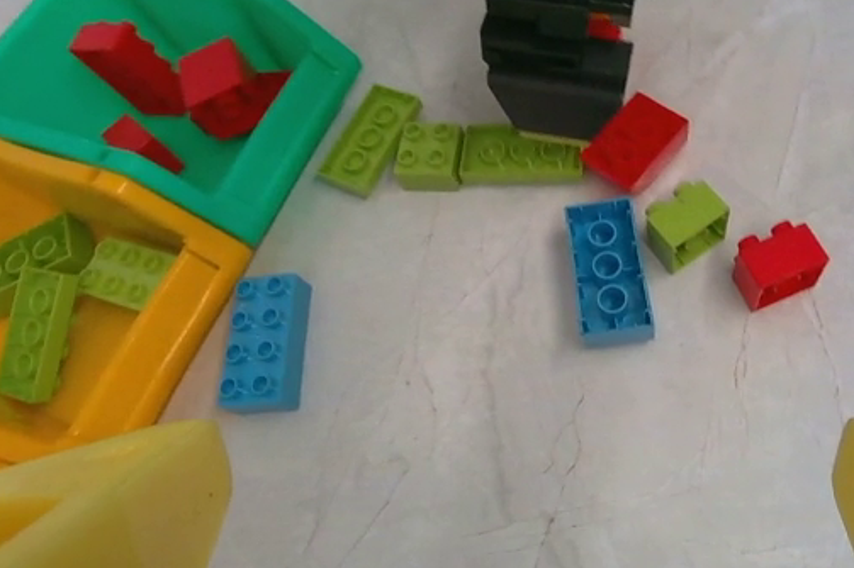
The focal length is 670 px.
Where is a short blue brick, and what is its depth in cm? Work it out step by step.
Position in the image: (612, 287)
Opposite edges: (596, 204), (620, 342)
Size in pixels = sqrt((620 - 596)**2 + (342 - 204)**2) = 140 px
Physical size ~ 6.5 cm
Distance from the camera = focal length * physical size / size in pixels = 670 * 6.5 / 140 = 31.1 cm
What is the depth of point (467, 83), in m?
0.390
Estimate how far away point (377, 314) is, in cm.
33.1
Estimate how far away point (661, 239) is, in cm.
29.3
